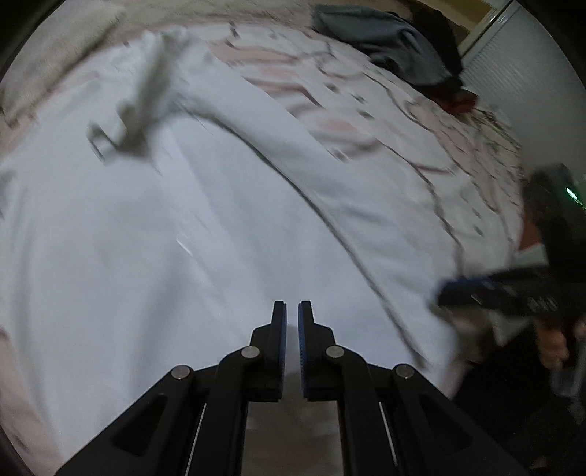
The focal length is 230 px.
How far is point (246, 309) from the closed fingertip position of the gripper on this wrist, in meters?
0.047

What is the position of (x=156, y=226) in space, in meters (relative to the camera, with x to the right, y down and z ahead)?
(-0.114, -0.020, 0.166)

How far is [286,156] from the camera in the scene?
21.5 cm

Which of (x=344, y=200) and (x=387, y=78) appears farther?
(x=387, y=78)

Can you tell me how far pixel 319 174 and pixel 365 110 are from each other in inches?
8.70

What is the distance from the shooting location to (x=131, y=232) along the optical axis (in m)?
0.158

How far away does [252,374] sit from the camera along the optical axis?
72 mm

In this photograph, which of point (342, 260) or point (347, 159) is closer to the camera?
point (342, 260)

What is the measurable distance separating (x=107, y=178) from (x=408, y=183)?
0.365 meters

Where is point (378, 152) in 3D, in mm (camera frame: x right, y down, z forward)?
(124, -137, 275)

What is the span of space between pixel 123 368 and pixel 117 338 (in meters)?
0.024

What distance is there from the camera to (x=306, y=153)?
0.709 feet

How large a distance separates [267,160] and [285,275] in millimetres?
121

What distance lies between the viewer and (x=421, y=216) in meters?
0.252

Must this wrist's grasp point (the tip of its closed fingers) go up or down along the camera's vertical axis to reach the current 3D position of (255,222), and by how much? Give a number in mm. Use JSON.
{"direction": "up", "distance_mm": 58}

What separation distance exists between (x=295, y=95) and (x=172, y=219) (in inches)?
10.23

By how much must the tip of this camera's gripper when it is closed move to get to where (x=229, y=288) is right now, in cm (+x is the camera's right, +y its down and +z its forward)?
(-4.6, -0.6, 3.5)

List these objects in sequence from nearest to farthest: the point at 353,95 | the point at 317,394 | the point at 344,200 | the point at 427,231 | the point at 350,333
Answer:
the point at 317,394 → the point at 350,333 → the point at 344,200 → the point at 427,231 → the point at 353,95

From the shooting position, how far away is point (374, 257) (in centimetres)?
19.8

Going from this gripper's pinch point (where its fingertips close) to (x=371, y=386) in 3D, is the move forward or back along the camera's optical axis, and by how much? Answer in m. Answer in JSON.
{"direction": "back", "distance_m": 0.071}

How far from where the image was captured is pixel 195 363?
139mm

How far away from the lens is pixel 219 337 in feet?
0.493

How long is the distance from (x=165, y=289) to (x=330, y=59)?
0.567m

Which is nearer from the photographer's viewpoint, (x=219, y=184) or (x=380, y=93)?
(x=219, y=184)

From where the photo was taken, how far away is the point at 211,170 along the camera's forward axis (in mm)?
198

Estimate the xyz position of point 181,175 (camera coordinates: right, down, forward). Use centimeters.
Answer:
(-10.4, -7.2, 18.8)

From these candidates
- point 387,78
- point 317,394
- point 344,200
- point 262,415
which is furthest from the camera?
point 387,78
